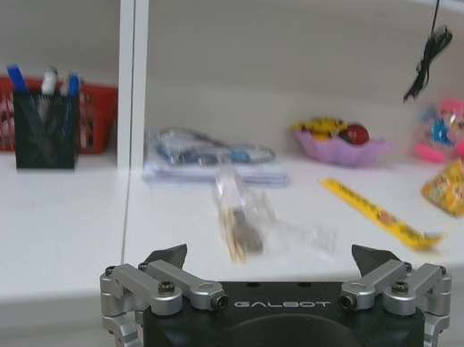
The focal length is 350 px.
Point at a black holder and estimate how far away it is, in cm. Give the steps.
Pixel: (46, 119)
Edges: (46, 94), (46, 167)
Size in pixels = 167 − 94 = 73 px
Physical size ≈ 10.2 cm
Distance = focal length × physical size / size in pixels = 350 × 10.2 / 73 = 48.9 cm
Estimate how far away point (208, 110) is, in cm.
79.0
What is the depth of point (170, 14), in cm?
71.3
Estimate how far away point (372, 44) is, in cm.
86.4
